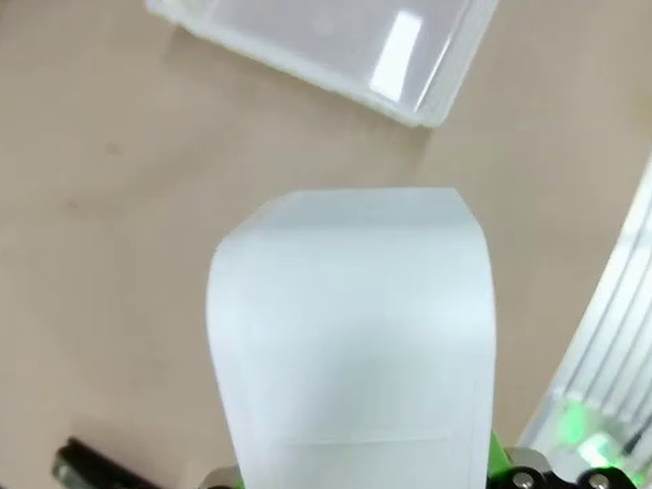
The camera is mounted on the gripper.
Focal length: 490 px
Q: If you stretched a string from the point at x=91, y=83 straight to the point at x=584, y=42, how long would it be? I need it in inches. Roughly is fine. Format: JSON
A: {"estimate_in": 16}
Q: If you stretched a string from the point at x=412, y=119 straight to the point at x=593, y=259, how long would it be? I need it in inches. Roughly is fine. Format: JSON
A: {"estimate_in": 8}
Q: If you stretched a string from the point at x=26, y=384 straight to the point at x=52, y=293, how long would it be? I need it in inches. Roughly is fine. Format: JSON
A: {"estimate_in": 4}
Q: Give me the depth of the point at x=91, y=83. I need it in inches. Roughly is fine. Format: JSON
A: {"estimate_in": 15}
Q: Distance of the point at x=593, y=259 from the lens? I need it in inches. Roughly is fine. Format: JSON
A: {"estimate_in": 14}
Q: Compare the point at x=584, y=42 with the point at x=412, y=119: which one is closer to the camera? Format: JSON
A: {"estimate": "point at x=412, y=119"}
Q: Camera distance of the point at x=26, y=384? I need it in inches. Roughly is fine. Format: JSON
A: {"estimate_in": 15}
Q: Which is the closer of the two, the point at x=52, y=293 or the point at x=366, y=426? Format: JSON
A: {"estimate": "point at x=366, y=426"}
